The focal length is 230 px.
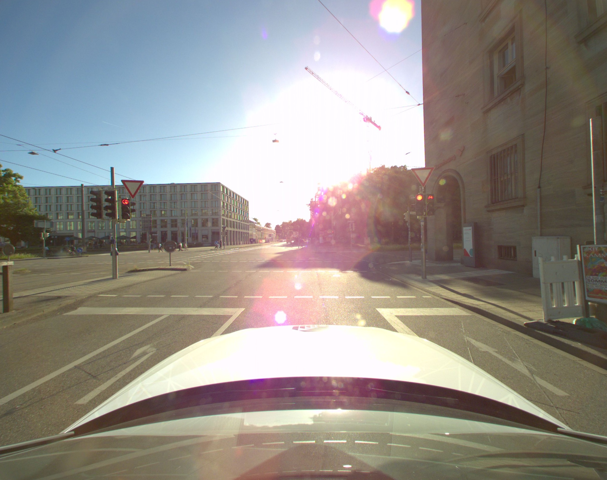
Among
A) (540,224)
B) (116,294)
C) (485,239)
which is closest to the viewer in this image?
(116,294)

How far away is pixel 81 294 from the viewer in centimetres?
659

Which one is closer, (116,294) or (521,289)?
(521,289)

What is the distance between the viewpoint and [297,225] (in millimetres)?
77795

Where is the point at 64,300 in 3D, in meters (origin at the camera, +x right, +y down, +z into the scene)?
(-6.23, 1.57, 5.81)

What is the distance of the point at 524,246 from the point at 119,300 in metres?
12.7

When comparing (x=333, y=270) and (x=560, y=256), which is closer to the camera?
(x=560, y=256)

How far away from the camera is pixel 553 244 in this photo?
262 inches

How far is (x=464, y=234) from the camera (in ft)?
34.3

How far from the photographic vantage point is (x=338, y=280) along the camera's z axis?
28.7 feet

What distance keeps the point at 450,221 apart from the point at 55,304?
17.1 m

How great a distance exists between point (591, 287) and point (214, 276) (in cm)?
1051

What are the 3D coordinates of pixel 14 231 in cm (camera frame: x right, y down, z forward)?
(-4840, -116, 3752)

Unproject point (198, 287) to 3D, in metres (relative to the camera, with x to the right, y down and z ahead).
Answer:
(-3.61, 1.60, 7.54)

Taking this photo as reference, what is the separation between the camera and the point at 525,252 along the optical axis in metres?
7.88

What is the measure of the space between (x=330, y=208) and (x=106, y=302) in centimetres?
4158

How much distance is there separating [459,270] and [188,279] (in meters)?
11.1

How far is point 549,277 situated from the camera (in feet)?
12.1

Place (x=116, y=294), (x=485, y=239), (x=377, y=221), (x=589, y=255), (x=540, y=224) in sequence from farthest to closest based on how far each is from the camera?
(x=377, y=221) → (x=485, y=239) → (x=540, y=224) → (x=116, y=294) → (x=589, y=255)

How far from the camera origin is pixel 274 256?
20.0 meters

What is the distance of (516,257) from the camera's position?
8.29m

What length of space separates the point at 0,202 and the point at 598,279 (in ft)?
217

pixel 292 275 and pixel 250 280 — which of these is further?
pixel 292 275
